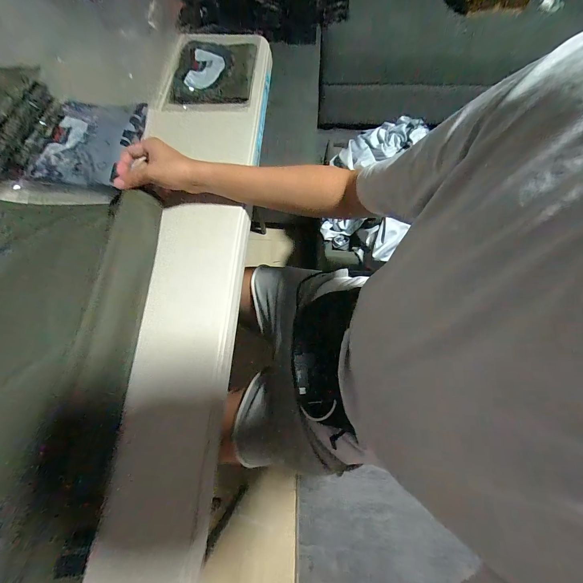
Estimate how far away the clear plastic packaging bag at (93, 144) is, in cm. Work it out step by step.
Opposite edges: (26, 176), (146, 104)
Actual size ≈ 26.5 cm
Apparent size = √((146 - 26)² + (176 - 104)²) = 140 px
Focal length ≈ 270 px
Depth = focal length × actual size / apparent size = 270 × 26.5 / 140 = 51.1 cm
